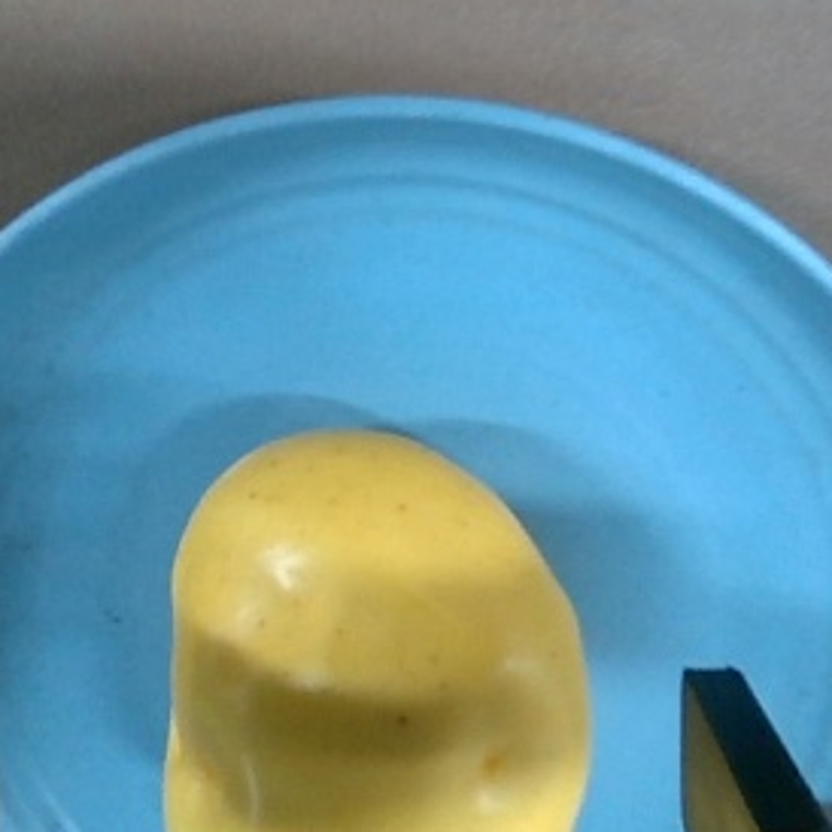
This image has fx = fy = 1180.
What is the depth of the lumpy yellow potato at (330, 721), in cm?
17.2
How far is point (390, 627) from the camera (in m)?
0.16
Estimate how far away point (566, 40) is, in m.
0.19
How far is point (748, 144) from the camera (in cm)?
19.1
